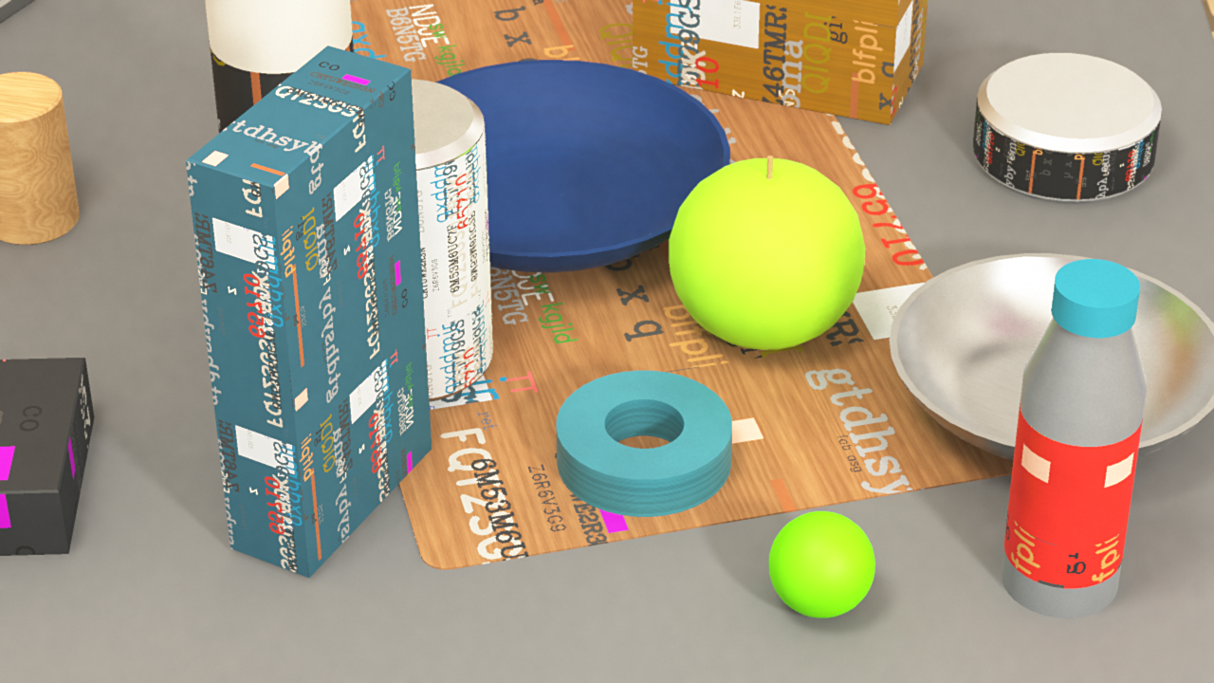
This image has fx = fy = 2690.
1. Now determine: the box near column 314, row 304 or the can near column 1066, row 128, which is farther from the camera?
the can
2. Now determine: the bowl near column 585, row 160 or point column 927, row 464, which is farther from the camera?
the bowl near column 585, row 160
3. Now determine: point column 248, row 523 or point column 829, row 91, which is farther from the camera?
point column 829, row 91
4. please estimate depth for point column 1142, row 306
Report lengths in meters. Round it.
1.14 m
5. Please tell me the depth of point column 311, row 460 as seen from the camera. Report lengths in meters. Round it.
1.01 m
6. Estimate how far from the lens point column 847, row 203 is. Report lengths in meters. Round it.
1.13 m
